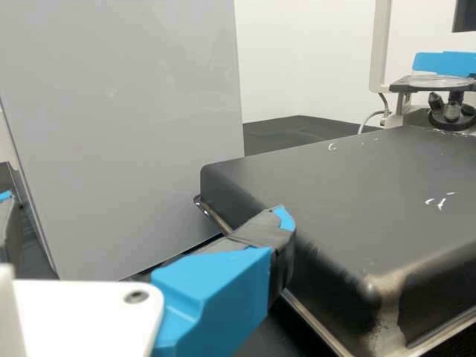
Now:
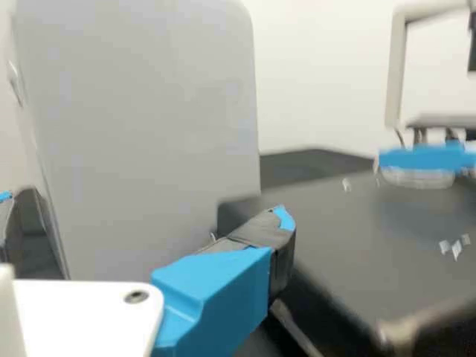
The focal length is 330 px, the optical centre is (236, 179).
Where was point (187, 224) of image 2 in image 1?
[169, 190]
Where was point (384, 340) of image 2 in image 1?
[371, 290]
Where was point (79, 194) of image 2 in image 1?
[51, 159]
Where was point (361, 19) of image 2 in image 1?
out of view
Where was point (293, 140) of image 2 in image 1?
[277, 108]
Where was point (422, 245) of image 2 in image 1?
[408, 200]
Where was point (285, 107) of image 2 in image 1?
[269, 73]
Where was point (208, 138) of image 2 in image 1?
[188, 99]
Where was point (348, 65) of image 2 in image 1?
[332, 26]
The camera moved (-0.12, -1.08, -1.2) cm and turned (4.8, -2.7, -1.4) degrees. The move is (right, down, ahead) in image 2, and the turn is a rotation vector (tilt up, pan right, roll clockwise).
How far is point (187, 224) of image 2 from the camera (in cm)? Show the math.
Match in image 1: (169, 190)
Lens distortion: small
Without the rotation = (169, 190) rotated by (-4.8, 2.7, 1.4) degrees = (184, 216)
Shift in y = 216 − 224 = -8 px, too small to triangulate
Estimated depth ≈ 40.4 cm
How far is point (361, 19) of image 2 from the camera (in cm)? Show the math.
Match in image 1: out of view, so can't triangulate
Estimated depth ≈ 107.0 cm
